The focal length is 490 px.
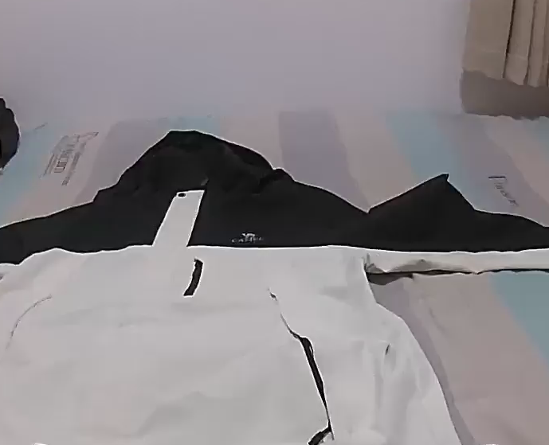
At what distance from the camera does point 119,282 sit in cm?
66.3

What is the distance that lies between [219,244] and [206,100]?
72.4 centimetres

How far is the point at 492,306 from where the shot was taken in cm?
62.2

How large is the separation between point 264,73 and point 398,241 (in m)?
0.771

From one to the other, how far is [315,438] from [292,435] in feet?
0.068

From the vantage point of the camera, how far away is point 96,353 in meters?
0.511

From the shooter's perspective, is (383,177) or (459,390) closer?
(459,390)

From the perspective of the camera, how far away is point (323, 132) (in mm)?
1230

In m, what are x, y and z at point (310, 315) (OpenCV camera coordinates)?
(0.043, 0.111, 0.583)

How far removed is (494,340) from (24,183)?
1018mm

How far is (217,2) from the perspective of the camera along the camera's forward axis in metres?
1.260

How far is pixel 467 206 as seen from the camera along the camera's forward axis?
2.601 feet

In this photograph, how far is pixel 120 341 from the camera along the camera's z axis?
0.533 metres

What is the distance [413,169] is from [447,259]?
1.325 ft

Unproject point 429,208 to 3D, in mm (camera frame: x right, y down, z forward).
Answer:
(251, -28, 778)

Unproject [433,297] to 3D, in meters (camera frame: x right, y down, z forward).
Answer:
(0.218, 0.097, 0.643)

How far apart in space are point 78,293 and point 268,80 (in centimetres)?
91.3

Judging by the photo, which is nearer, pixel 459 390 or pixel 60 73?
pixel 459 390

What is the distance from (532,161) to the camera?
1.151 metres

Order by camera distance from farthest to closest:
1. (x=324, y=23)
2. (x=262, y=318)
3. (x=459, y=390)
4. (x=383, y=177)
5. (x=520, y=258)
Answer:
(x=324, y=23) > (x=383, y=177) > (x=520, y=258) > (x=262, y=318) > (x=459, y=390)

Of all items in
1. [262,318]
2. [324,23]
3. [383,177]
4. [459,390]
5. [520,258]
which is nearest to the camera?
[459,390]

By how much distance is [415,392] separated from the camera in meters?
0.461

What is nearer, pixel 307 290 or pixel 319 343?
pixel 319 343
